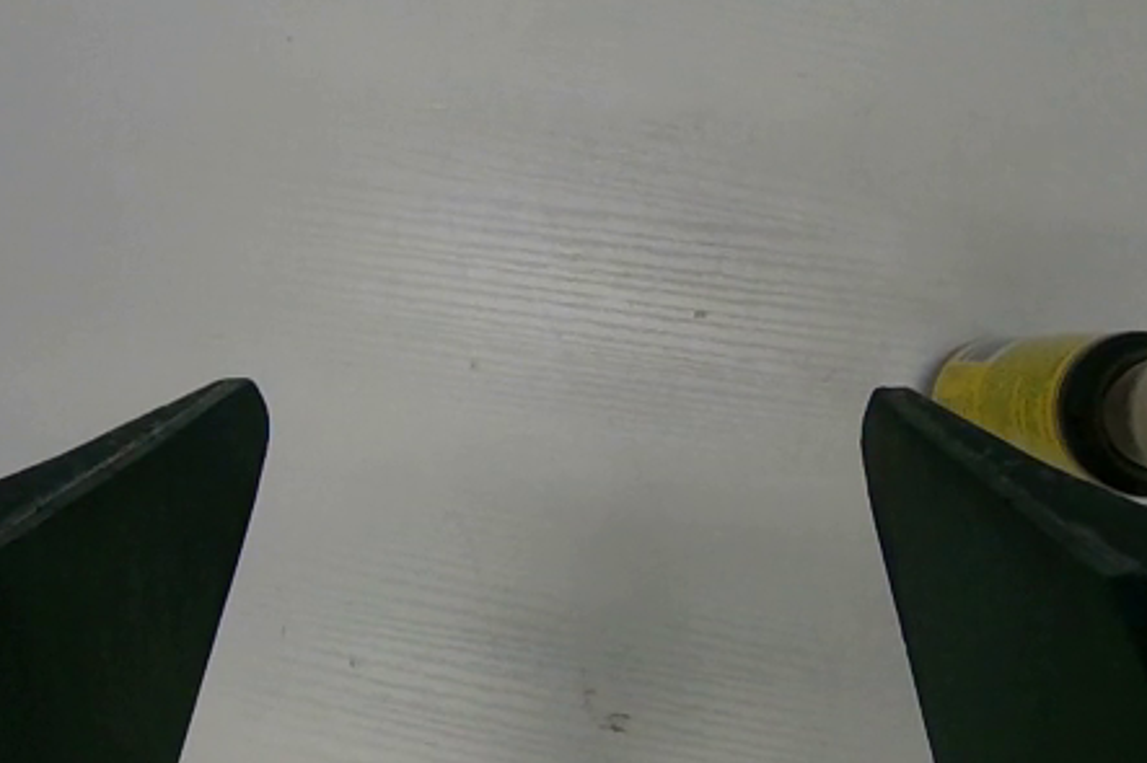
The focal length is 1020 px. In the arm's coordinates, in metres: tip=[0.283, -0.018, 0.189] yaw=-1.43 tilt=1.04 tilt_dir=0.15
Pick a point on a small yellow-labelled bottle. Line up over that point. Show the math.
Small yellow-labelled bottle: at (1143, 415)
Going straight down, the gripper lands at: (588, 429)
Error right in the image ≈ 0.108 m
Error up in the image ≈ 0.001 m
Image right, in the arm's axes = (cos(yaw), sin(yaw)) = (cos(-1.43), sin(-1.43)) = (0.140, -0.990)
Image up, in the arm's axes = (-sin(yaw), cos(yaw)) = (0.990, 0.140)
Move = error right * image right + error up * image up = 0.108 * (0.140, -0.990) + 0.001 * (0.990, 0.140) = (0.016, -0.107) m
Target = tip + move = (0.283, -0.018) + (0.016, -0.107) = (0.299, -0.125) m
Distance to move = sqrt(0.016^2 + (-0.107)^2) = 0.108 m
Already lined up (within 0.02 m)? 0.108 >= 0.02, so no
